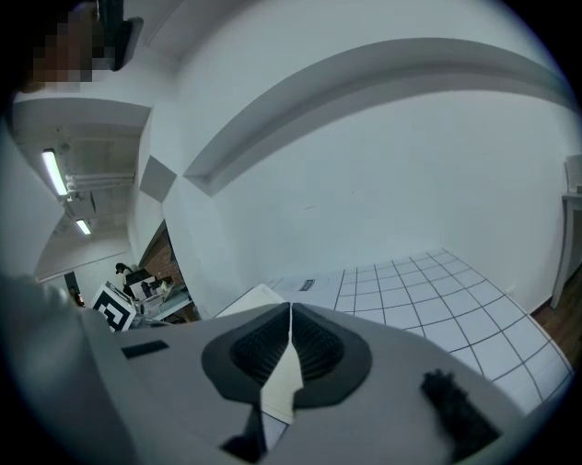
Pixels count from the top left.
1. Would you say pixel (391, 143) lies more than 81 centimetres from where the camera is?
no
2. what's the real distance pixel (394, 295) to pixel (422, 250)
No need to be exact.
26 centimetres
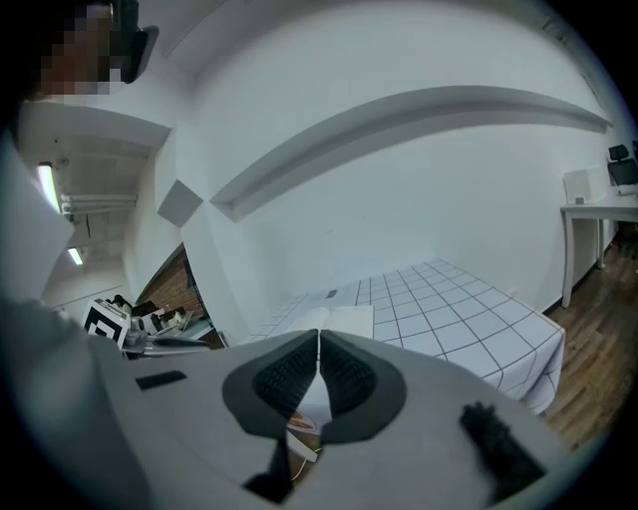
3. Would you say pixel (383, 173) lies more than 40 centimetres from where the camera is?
yes
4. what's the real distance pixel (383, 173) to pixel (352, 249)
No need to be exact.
38 centimetres
